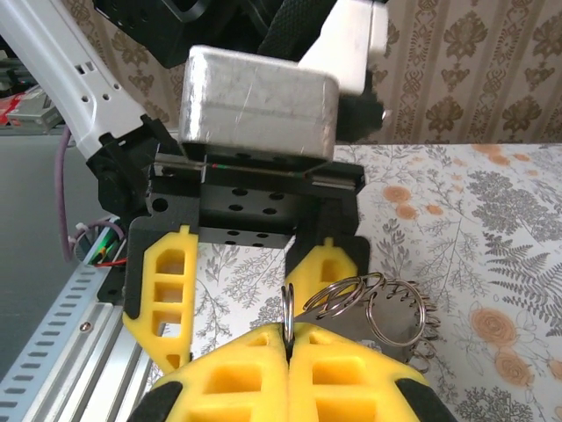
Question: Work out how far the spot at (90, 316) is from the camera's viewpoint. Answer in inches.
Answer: 13.9in

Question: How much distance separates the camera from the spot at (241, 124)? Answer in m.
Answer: 0.085m

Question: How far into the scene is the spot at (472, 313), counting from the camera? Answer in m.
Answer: 0.337m

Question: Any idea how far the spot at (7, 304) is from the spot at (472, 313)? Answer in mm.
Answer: 490mm

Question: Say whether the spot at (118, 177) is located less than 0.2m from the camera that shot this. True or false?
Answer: false

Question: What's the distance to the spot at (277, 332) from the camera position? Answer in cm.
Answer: 8.3cm

